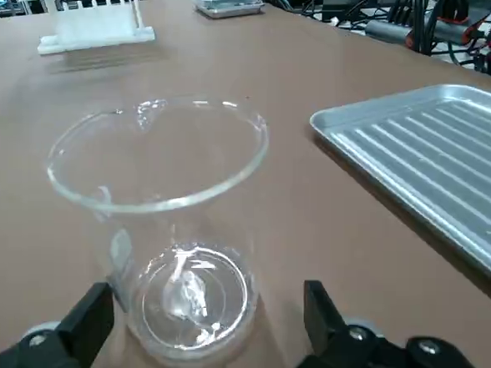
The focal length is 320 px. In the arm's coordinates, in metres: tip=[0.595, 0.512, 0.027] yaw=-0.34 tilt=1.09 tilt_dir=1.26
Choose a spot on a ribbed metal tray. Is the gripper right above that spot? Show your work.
Ribbed metal tray: pixel (429, 159)
Spot straight below the gripper: (214, 305)
Offset right in the picture ≈ 0.171 m
Offset up in the picture ≈ 0.122 m
Picture right, in the arm's axes = (cos(yaw), sin(yaw)) = (cos(-0.34), sin(-0.34)) = (0.943, -0.333)
Picture up, in the arm's axes = (-sin(yaw), cos(yaw)) = (0.333, 0.943)
Move = offset right × picture right + offset up × picture up = 0.171 × (0.943, -0.333) + 0.122 × (0.333, 0.943) = (0.202, 0.058) m
Goal = tip + move = (0.595, 0.512) + (0.202, 0.058) = (0.797, 0.570) m
Distance to move = √(0.202² + 0.058²) = 0.210 m
Lined up (within 0.02 m)? 0.210 ≥ 0.02, so no
